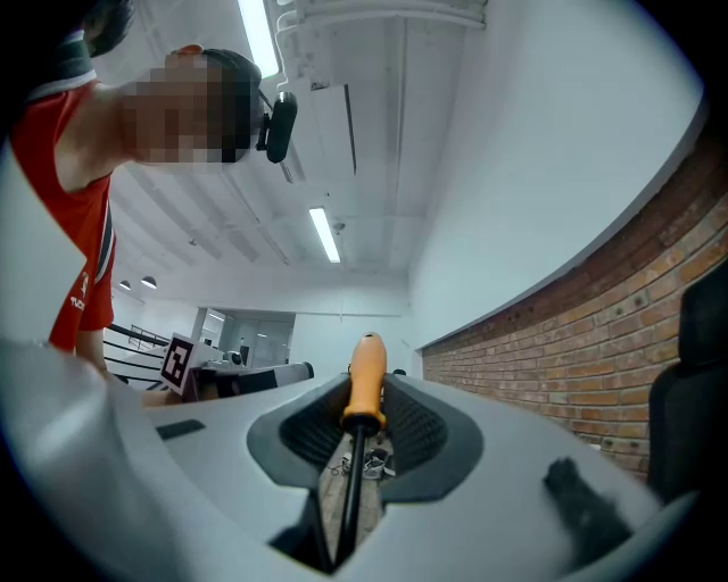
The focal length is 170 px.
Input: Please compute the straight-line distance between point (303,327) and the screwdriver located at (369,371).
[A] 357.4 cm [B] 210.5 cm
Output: A
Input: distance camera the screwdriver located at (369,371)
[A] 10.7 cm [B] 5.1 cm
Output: A
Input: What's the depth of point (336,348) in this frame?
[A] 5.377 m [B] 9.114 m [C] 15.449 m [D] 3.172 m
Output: D
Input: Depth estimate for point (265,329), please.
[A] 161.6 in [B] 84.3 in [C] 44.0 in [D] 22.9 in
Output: A
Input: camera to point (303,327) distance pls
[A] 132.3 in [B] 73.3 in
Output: A
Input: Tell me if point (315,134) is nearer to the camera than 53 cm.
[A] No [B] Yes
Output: A
